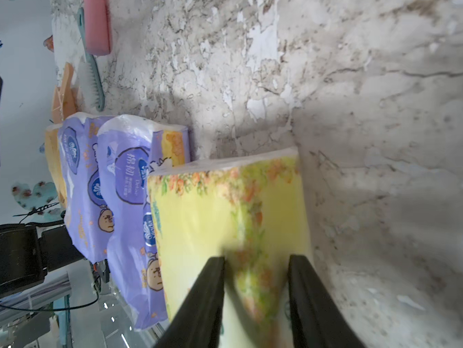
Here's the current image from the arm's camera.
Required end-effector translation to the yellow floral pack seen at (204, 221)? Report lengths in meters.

0.020 to the left; 0.017 up; 0.009 forward

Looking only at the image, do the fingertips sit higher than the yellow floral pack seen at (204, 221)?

no

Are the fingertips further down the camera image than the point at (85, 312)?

no

